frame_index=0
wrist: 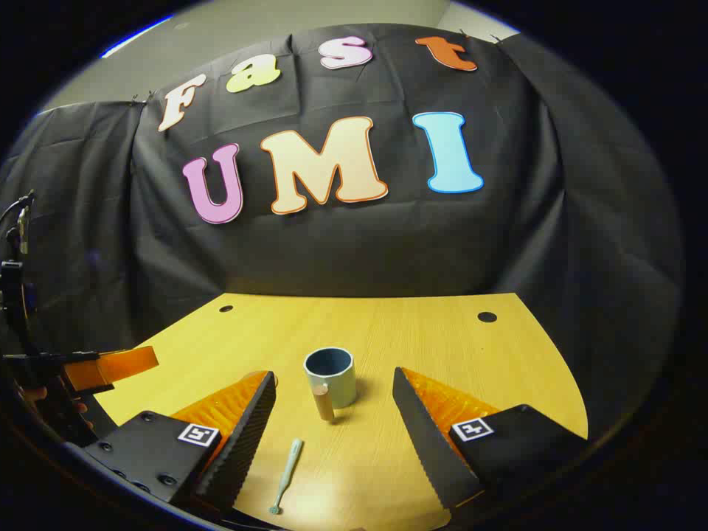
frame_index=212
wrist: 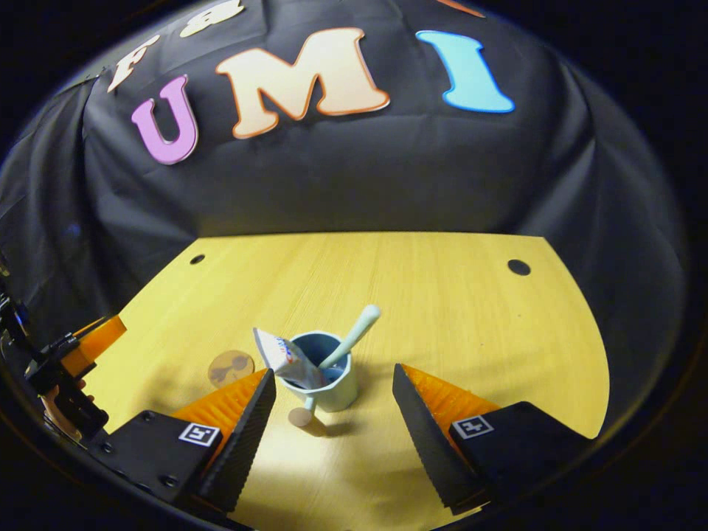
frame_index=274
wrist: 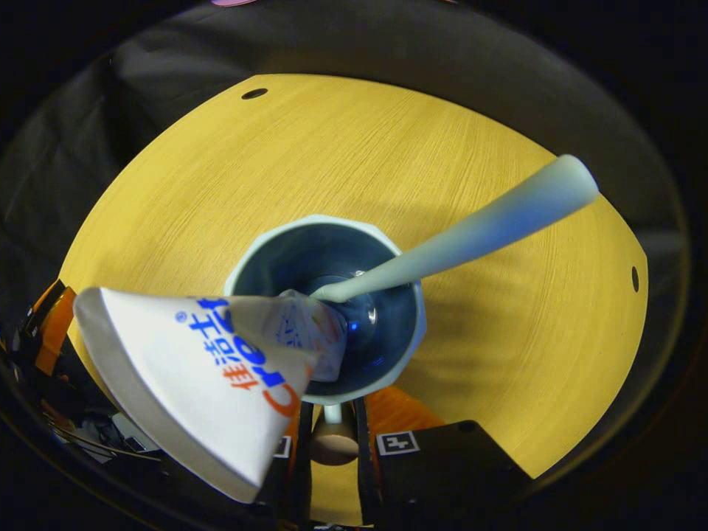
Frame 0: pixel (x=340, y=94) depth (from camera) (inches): 23.5
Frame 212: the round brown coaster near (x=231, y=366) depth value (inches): 11.8
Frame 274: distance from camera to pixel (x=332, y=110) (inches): 10.9
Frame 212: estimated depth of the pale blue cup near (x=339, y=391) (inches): 7.8
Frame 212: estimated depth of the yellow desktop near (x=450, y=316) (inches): 13.4
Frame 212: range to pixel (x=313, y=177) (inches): 21.1
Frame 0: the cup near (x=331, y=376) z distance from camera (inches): 11.8
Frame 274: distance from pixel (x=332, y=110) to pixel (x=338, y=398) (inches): 14.7
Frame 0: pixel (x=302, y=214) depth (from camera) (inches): 29.1
